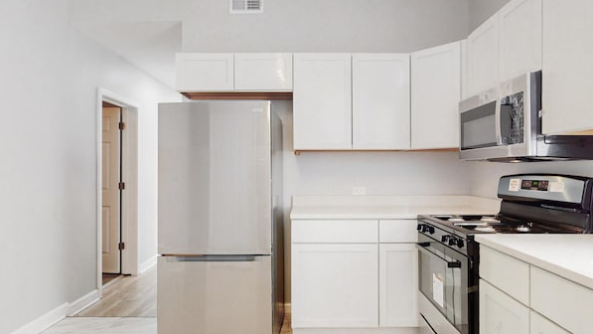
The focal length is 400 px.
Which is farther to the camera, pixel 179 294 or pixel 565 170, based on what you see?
pixel 179 294

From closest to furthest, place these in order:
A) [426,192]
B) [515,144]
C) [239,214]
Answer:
[515,144] < [239,214] < [426,192]

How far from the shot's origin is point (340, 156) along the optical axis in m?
3.29

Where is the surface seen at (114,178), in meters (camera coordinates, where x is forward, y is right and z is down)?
(4.70, -2.11, 0.13)

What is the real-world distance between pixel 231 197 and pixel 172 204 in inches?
15.1

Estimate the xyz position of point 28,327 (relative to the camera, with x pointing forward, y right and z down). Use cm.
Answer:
(278, -184, 110)

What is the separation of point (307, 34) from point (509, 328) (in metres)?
2.57

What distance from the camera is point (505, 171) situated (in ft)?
8.84

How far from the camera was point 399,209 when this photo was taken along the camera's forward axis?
2.98 metres

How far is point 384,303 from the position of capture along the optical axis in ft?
8.71

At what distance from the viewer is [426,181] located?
3275mm

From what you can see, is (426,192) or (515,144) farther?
(426,192)

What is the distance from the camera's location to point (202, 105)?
8.30ft

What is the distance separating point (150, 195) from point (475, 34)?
13.9 feet

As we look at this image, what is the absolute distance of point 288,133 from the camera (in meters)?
3.33

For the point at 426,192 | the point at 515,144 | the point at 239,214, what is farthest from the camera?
the point at 426,192

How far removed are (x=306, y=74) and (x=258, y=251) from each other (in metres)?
1.31

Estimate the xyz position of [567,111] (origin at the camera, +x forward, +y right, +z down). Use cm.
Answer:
(158, 108, -22)

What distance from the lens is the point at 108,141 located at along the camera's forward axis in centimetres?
472

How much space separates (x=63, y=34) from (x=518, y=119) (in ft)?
11.0

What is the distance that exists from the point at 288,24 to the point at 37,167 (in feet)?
7.16

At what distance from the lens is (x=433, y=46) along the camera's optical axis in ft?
10.8
